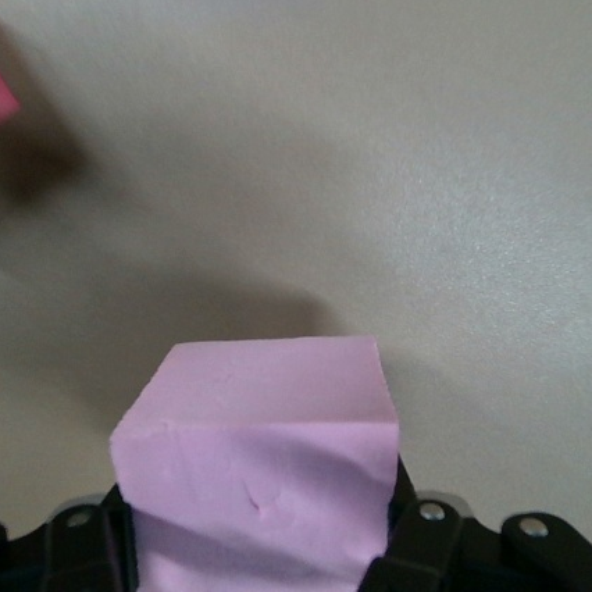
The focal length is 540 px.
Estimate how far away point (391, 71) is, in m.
0.20
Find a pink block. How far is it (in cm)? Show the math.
Location: (255, 453)
Edge pixels: (114, 464), (395, 464)
Size in pixels = 395 - 114 = 281 px
Physical size ~ 6.1 cm
Distance from the camera = focal length * physical size / size in pixels = 540 * 6.1 / 281 = 11.7 cm
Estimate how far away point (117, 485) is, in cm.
12.8
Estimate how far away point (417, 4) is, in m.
0.19
